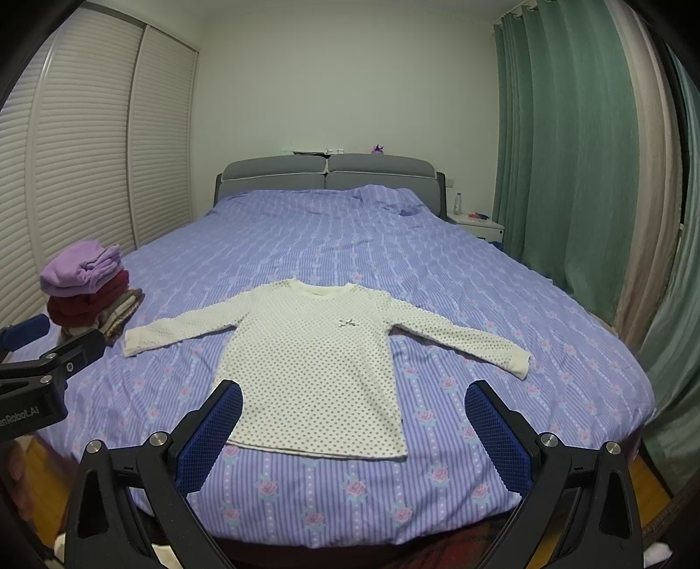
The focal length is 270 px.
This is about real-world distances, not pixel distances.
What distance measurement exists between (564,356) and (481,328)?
193 mm

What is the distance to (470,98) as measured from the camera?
172.5 centimetres

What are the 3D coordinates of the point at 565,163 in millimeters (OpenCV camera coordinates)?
(1290, -843, 1103)

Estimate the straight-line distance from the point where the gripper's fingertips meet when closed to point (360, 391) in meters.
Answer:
0.255

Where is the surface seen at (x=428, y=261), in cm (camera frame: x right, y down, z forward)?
(22.2, -11.9, 77.2)

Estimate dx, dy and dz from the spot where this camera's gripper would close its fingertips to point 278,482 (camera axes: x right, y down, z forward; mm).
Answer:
(-87, 170, 123)

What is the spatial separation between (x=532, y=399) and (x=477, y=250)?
2.317 ft

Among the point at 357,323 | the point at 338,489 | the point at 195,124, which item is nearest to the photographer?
the point at 338,489

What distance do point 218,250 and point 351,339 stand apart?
2.151 feet

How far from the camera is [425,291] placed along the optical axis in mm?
607

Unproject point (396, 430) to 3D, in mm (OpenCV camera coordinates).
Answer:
(52, 159, 305)

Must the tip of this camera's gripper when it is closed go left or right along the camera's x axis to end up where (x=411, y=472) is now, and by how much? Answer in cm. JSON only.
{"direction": "right", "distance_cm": 6.6}

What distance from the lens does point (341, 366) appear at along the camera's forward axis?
40.4 cm

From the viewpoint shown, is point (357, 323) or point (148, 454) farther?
point (357, 323)

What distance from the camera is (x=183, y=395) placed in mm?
334

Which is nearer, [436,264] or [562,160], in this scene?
[436,264]

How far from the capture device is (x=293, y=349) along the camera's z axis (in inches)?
16.54

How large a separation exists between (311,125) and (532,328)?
225.2 centimetres

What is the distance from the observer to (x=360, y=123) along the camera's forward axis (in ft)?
6.349

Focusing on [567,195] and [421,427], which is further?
[567,195]

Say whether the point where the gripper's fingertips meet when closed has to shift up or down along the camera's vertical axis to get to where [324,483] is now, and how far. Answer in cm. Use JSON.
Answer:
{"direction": "down", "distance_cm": 16.7}

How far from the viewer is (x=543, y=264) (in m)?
1.511

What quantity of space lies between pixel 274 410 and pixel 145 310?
436mm

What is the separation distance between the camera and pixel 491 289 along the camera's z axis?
0.621 meters

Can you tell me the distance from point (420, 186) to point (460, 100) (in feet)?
3.215

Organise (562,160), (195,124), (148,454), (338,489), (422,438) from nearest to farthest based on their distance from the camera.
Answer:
(148,454) → (338,489) → (422,438) → (562,160) → (195,124)

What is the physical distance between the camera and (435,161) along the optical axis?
6.775 feet
